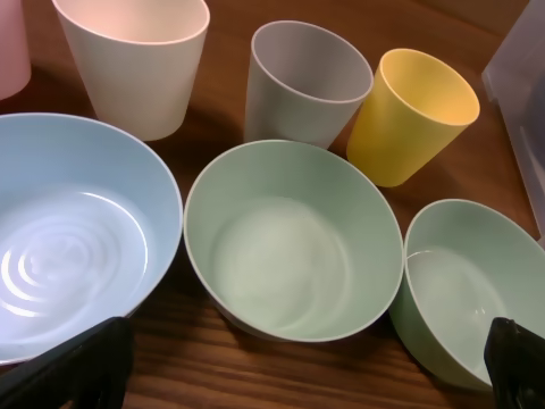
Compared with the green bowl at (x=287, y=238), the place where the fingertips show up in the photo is lower.
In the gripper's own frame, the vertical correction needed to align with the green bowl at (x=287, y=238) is 5.2 centimetres down.
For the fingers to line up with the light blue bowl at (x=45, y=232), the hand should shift 14.0 centimetres left.
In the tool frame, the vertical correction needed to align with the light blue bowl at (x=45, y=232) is 2.5 centimetres down.
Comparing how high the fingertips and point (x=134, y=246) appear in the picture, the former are lower.
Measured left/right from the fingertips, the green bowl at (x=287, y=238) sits 1.5 centimetres left.
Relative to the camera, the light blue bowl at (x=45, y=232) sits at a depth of 19.3 centimetres.
